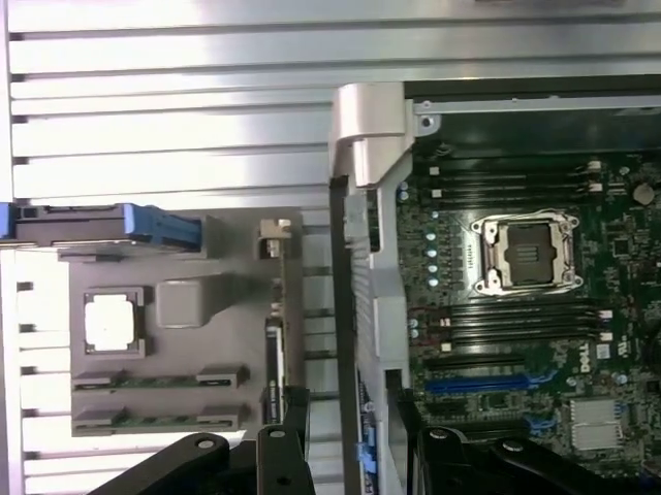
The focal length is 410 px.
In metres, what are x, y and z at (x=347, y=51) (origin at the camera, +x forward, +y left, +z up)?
(0.398, -0.018, 0.198)

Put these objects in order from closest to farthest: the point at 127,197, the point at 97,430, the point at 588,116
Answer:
the point at 588,116, the point at 97,430, the point at 127,197

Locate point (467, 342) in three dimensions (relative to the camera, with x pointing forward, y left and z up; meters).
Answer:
(0.374, -0.127, -0.084)

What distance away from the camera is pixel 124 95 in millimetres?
391

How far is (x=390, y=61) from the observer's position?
399 mm

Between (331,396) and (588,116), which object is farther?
(331,396)

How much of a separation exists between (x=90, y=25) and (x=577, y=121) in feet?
1.432

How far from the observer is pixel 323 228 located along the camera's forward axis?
1.290ft

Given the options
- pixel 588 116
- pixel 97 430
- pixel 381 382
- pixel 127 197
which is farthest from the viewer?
pixel 127 197

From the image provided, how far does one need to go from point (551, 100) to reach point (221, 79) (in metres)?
0.296

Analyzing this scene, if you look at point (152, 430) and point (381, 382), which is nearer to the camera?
point (381, 382)

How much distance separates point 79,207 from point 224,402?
0.223m

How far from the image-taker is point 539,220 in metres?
0.375

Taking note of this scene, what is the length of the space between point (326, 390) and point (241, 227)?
0.574ft

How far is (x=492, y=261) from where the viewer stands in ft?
1.218

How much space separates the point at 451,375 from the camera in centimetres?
37.4

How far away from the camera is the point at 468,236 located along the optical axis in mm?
375

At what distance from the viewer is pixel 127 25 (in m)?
0.392

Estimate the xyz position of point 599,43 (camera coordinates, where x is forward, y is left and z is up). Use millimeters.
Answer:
(403, -271, 209)

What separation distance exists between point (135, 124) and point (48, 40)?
0.385ft

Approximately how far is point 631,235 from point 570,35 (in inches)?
8.18

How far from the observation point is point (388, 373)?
22.2 centimetres
